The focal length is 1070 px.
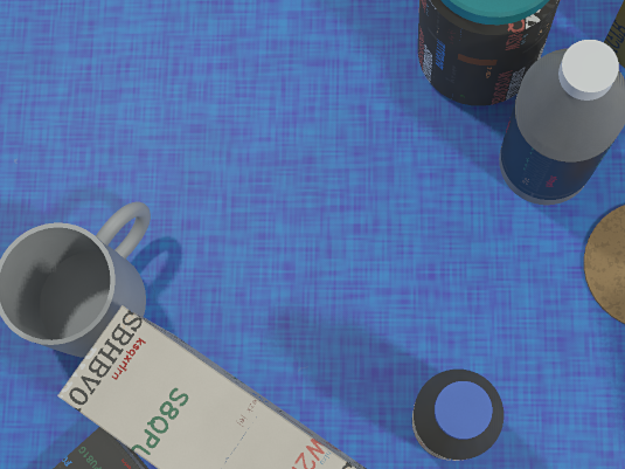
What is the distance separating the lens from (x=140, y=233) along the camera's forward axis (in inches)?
28.80

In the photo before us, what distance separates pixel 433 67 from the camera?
0.723 m

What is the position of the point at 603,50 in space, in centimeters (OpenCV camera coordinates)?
(15.6, -9.9, 57.0)

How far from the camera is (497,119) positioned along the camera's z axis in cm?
75.6

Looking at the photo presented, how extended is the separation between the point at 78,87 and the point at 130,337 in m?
0.262

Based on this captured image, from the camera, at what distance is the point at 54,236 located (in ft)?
2.301

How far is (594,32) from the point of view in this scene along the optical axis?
763 mm

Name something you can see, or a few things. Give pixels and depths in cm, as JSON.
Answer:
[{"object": "bottle", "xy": [457, 415], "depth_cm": 55.8}, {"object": "mug", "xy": [70, 281], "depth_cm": 75.2}]

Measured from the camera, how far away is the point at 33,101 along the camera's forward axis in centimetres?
78.7

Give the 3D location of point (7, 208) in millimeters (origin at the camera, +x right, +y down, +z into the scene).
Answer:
(-219, -18, 772)

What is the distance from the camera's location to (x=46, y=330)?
745mm

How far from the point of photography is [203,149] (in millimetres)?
769
